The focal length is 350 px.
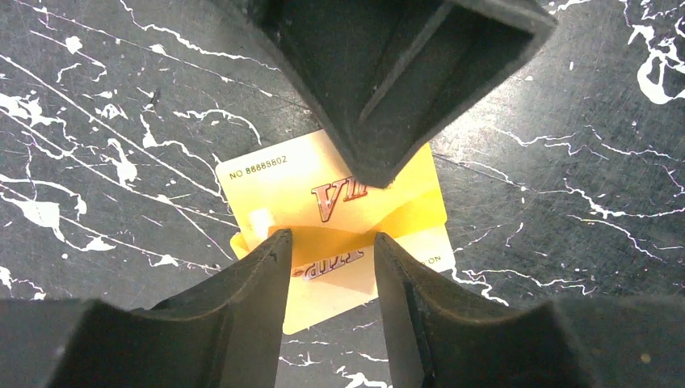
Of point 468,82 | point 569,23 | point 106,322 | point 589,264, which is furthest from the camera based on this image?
point 589,264

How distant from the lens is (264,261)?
4.20 inches

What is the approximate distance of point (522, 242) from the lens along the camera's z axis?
16.4cm

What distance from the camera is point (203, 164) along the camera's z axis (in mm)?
158

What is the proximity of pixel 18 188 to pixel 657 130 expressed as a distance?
292 millimetres

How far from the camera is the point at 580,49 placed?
0.144 metres

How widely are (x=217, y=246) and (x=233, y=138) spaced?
0.053 m

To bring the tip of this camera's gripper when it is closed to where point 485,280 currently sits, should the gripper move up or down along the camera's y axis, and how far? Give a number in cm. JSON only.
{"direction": "down", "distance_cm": 2.3}

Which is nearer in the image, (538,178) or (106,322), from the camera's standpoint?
(106,322)

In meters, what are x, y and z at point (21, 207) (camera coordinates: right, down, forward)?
(-0.151, 0.005, 0.165)

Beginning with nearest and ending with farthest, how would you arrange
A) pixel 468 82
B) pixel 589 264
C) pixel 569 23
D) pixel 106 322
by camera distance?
1. pixel 106 322
2. pixel 468 82
3. pixel 569 23
4. pixel 589 264

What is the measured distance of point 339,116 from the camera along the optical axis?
0.353ft

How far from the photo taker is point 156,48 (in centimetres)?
14.7

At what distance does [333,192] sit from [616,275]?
0.145 meters

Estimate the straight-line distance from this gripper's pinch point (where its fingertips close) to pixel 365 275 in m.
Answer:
0.025

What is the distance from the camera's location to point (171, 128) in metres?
0.155

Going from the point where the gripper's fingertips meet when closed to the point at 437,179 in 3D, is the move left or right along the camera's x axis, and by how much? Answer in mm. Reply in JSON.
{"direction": "right", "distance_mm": 46}

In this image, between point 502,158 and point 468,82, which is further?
point 502,158

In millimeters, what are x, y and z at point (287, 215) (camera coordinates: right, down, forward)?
(-21, 8, 148)

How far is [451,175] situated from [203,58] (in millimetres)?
120

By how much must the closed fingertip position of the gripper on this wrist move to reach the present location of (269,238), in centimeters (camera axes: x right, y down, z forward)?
(-2.3, -0.2, -1.5)

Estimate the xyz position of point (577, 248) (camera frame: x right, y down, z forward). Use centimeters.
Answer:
(11.5, 2.4, 16.5)

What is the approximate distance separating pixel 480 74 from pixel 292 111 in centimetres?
8.4

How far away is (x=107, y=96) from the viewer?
152 millimetres

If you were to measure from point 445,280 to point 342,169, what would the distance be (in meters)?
0.067

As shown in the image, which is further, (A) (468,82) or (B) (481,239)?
(B) (481,239)

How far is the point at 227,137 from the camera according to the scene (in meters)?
0.155
